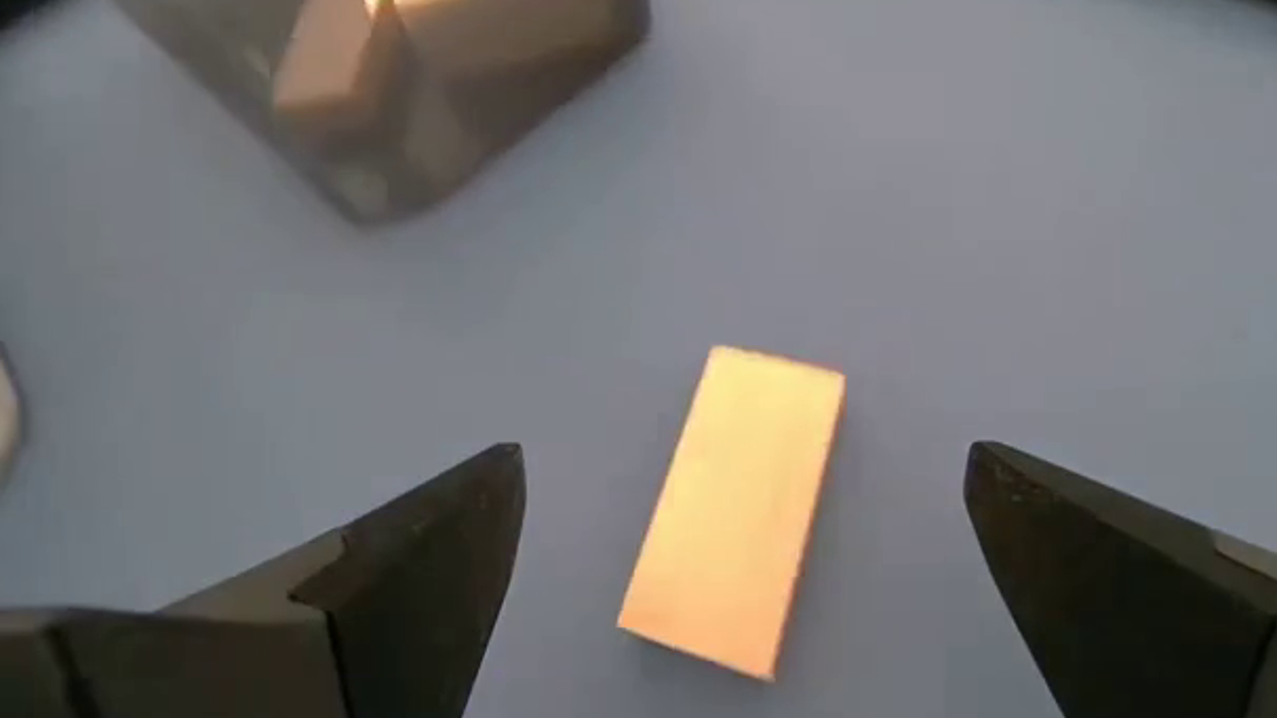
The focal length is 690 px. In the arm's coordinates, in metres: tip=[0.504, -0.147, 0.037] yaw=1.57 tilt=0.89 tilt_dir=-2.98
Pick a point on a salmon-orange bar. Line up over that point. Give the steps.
Salmon-orange bar: at (736, 510)
Where the gripper would land: (754, 513)
Gap right in the image ~ -0.003 m
Gap up in the image ~ 0.001 m
Image right, in the arm's axes = (cos(yaw), sin(yaw)) = (cos(1.57), sin(1.57)) = (0.001, 1.000)
Image up, in the arm's axes = (-sin(yaw), cos(yaw)) = (-1.000, 0.001)
Move = gap right * image right + gap up * image up = -0.003 * (0.001, 1.000) + 0.001 * (-1.000, 0.001) = (-0.001, -0.003) m
New position = tip + move = (0.504, -0.147) + (-0.001, -0.003) = (0.503, -0.150) m
Length of the move = sqrt((-0.001)**2 + (-0.003)**2) = 0.003 m
Lined up before moving (within 0.02 m)? 0.003 < 0.02, so yes
